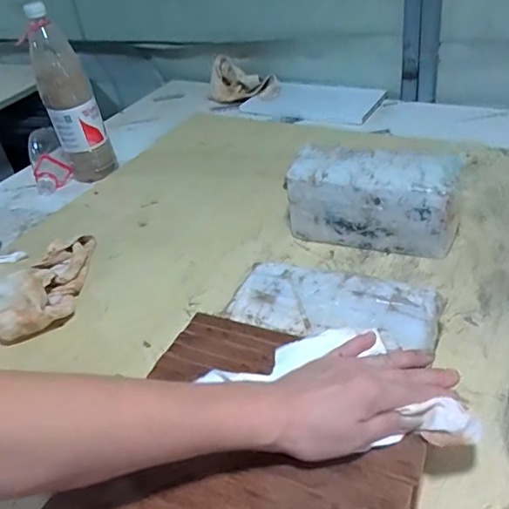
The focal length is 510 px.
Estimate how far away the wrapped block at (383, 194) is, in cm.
65.8
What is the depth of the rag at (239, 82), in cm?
112.5
